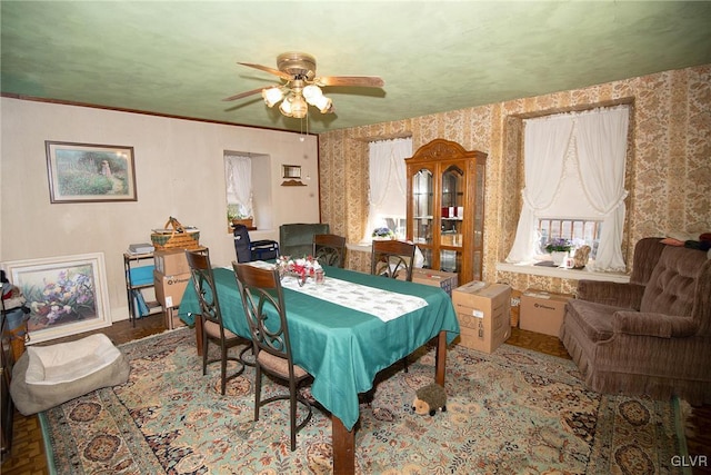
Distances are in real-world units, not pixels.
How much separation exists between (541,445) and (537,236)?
9.16 ft

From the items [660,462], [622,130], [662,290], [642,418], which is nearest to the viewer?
[660,462]

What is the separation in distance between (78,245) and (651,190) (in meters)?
5.84

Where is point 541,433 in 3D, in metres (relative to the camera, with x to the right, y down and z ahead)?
(1.13, 1.19, 2.15)

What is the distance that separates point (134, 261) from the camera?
4.26 m

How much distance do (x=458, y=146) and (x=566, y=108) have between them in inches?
44.0

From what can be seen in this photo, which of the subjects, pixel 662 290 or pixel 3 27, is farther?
pixel 662 290

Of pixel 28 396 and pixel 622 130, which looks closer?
pixel 28 396

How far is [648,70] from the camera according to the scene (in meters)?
3.02

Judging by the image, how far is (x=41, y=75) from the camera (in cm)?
291

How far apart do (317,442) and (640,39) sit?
334 cm

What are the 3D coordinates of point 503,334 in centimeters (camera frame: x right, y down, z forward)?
(145, 94, 345)

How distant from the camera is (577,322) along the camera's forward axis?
9.67 ft

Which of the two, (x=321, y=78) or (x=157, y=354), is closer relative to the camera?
(x=321, y=78)

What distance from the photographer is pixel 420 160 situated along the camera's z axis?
171 inches

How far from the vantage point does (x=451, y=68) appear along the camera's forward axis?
2.88 m

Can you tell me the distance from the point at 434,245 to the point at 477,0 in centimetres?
284

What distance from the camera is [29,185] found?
3559 mm

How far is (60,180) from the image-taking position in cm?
373

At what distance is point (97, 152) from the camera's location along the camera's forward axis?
390 centimetres

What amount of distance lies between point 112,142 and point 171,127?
676 millimetres

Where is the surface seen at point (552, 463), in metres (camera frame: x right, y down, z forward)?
(1.07, 1.22, 1.91)

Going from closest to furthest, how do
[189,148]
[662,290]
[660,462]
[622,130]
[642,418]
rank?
[660,462]
[642,418]
[662,290]
[622,130]
[189,148]
